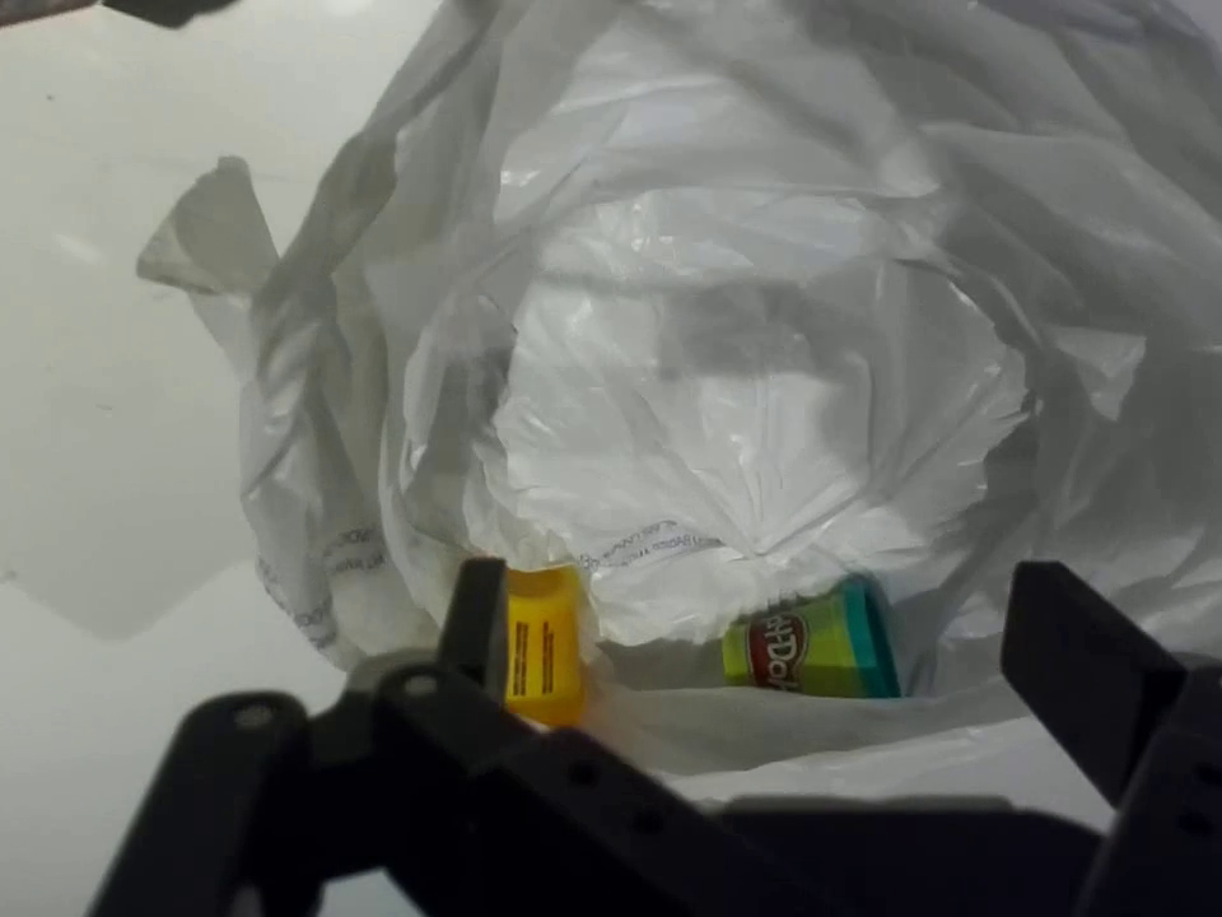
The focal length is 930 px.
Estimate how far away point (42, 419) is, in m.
0.332
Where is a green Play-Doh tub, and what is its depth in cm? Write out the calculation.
Position in the image: (816, 643)
Edge pixels: (721, 662), (887, 634)
Apparent size = √((887 − 721)² + (662 − 634)²) = 168 px
Actual size ≈ 6.0 cm
Depth = focal length × actual size / apparent size = 930 × 6.0 / 168 = 33.2 cm
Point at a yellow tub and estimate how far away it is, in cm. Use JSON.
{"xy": [545, 650], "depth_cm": 32.4}
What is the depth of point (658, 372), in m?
0.300
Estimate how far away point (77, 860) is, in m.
0.471
